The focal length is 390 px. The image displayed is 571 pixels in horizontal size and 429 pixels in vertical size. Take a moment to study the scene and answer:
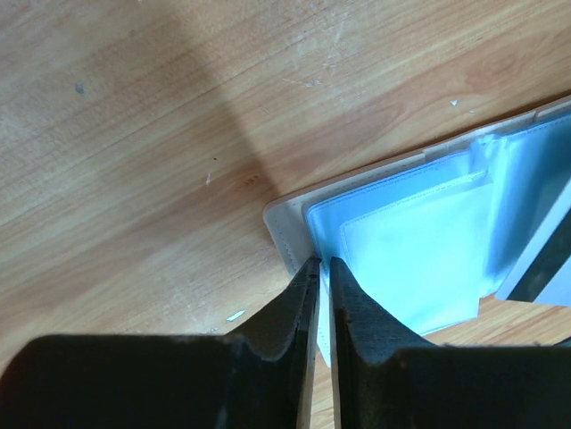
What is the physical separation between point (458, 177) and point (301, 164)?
5.9 centimetres

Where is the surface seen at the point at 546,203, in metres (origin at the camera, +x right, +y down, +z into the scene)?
(0.111, -0.005, 0.152)

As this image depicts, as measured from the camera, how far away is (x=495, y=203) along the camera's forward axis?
0.480ft

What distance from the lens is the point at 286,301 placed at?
0.098 metres

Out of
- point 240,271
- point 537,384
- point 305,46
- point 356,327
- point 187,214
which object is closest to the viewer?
point 537,384

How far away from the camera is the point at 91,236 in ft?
0.398

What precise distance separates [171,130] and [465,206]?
0.354 feet

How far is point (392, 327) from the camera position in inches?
3.14

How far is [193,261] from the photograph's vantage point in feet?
0.450

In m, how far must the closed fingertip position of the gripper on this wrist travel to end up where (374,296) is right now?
0.032

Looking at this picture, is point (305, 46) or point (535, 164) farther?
point (535, 164)

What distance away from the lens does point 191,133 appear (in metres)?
0.108

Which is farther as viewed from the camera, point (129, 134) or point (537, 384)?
point (129, 134)

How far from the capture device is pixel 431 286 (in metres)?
0.169

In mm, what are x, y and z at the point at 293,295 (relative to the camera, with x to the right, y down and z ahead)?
(2, 21, 102)

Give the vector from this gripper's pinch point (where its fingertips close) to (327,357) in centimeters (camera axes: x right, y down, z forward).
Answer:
(0.8, 5.6, 5.2)

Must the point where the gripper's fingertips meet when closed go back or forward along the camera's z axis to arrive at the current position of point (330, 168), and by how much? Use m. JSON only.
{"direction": "back", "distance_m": 0.022}

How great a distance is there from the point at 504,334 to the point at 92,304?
9.53 inches

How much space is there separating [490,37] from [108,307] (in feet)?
0.503

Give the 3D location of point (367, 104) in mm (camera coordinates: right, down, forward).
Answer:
(25, -33, 115)

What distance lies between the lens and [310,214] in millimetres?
131

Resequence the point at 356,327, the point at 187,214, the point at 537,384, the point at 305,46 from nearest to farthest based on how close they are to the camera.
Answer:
the point at 537,384
the point at 356,327
the point at 305,46
the point at 187,214

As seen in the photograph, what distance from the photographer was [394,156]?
0.130 metres

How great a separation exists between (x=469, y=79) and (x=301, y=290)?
85mm

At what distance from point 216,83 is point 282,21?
0.023 m

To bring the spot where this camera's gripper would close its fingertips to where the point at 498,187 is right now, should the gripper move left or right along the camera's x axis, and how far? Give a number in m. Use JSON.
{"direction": "right", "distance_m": 0.068}

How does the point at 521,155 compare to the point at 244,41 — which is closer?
the point at 244,41
